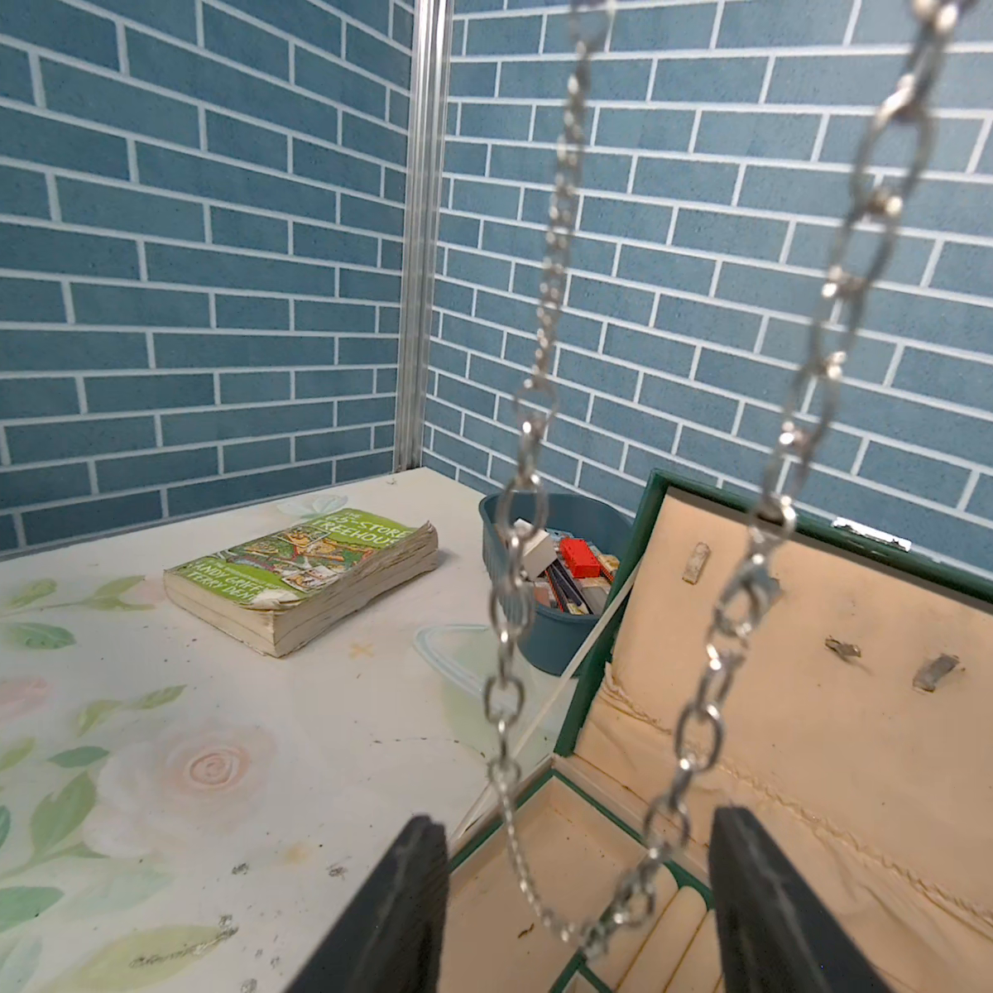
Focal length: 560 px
Taking x to grow rightward, would the offset dx = x_centre - x_object for the book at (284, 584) be negative or positive?
positive
When the book is dragged toward the photo's centre, which side of it trails, right or left?
left
